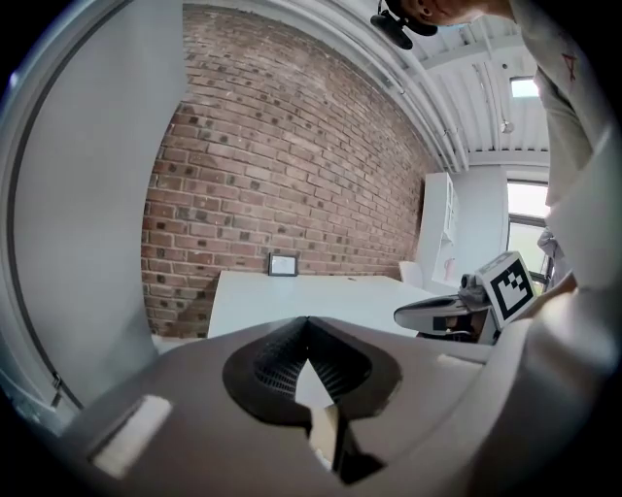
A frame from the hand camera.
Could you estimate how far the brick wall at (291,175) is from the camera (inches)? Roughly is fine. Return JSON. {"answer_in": 28}
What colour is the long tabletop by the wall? White
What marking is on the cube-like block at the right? It has a black and white square marker, like a fiducial tag.
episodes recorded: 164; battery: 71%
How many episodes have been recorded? 164 episodes
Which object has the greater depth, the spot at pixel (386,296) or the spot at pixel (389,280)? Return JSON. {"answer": "spot at pixel (389,280)"}
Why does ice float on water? Ice floats because it is less dense than liquid water.
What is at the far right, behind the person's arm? It is a window letting in bright daylight.
